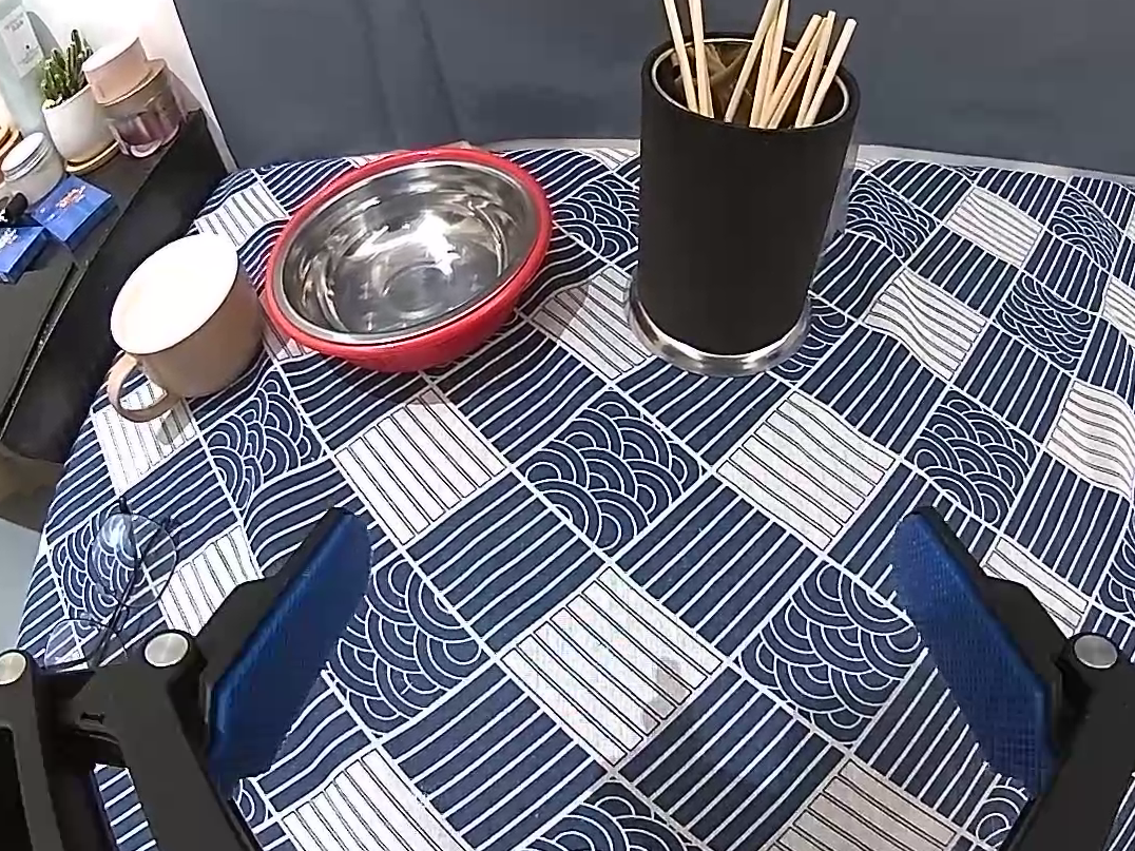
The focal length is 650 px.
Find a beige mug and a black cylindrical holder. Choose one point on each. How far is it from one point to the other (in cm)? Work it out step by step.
Beige mug: at (187, 323), depth ~ 32.0 cm
Black cylindrical holder: at (737, 204), depth ~ 29.5 cm
Offset across the image ~ 31.5 cm
Depth offset = 32.0 - 29.5 = 2.5 cm
Total distance = sqrt(offset across the image**2 + depth offset**2) = sqrt(31.5**2 + 2.5**2) = 31.6 cm
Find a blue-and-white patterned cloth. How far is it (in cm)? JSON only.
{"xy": [632, 741], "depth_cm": 24.8}
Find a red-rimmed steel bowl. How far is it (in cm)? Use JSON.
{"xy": [404, 260], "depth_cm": 41.5}
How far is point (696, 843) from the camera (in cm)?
21.6
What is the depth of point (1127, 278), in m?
0.441
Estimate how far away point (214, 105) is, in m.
0.479
